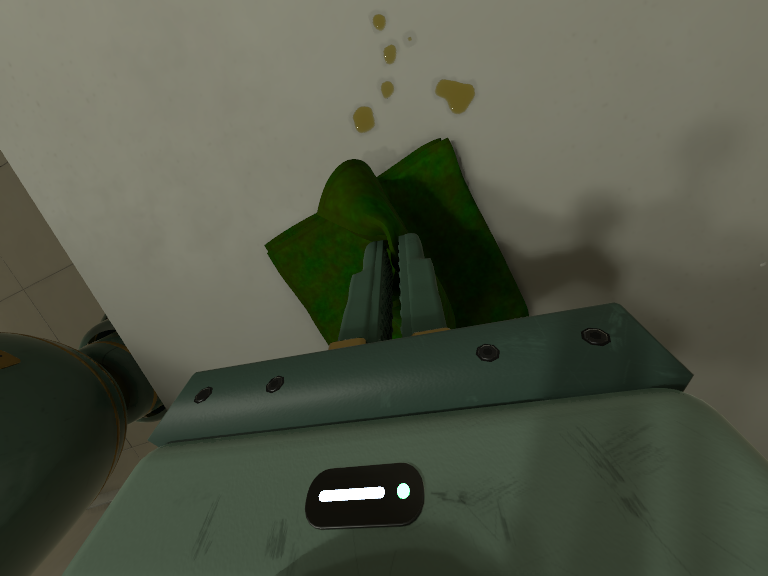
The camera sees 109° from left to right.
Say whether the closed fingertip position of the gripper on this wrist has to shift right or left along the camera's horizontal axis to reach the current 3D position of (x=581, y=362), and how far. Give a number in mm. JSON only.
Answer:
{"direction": "right", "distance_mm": 30}

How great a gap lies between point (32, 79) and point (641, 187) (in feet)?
1.833

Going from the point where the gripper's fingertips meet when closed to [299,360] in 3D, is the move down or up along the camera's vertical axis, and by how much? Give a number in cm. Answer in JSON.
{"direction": "down", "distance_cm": 3.8}

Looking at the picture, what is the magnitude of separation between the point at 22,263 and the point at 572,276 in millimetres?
2038

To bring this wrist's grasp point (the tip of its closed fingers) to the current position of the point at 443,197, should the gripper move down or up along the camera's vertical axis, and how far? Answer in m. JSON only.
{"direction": "up", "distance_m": 0.059}

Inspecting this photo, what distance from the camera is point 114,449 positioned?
1.301 feet

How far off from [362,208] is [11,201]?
1.895m

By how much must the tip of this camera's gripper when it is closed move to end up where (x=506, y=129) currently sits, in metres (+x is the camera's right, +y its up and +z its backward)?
(0.097, 0.114, -0.078)

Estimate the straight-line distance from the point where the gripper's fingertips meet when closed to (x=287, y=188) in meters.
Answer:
0.162

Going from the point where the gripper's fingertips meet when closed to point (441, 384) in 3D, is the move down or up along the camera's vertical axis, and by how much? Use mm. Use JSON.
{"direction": "down", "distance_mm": 39}

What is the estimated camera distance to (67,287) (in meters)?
1.226

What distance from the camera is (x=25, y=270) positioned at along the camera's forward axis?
4.018ft

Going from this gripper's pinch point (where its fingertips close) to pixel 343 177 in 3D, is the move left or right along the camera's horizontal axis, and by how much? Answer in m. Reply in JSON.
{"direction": "left", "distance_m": 0.029}

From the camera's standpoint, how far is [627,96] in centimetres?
21.7

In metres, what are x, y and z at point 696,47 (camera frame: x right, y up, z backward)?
(0.237, 0.182, -0.206)

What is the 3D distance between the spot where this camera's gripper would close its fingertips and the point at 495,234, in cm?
14.1

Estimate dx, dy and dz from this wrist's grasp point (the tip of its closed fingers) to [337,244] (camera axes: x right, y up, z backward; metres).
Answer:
(-0.051, 0.022, -0.110)

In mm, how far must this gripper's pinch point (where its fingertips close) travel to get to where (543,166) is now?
176

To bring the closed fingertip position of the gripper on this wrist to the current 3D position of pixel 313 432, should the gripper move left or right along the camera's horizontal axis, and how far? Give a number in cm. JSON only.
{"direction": "left", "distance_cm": 2.0}

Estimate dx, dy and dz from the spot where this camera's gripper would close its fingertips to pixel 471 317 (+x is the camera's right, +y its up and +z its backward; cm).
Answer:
(7.7, -4.7, -10.7)
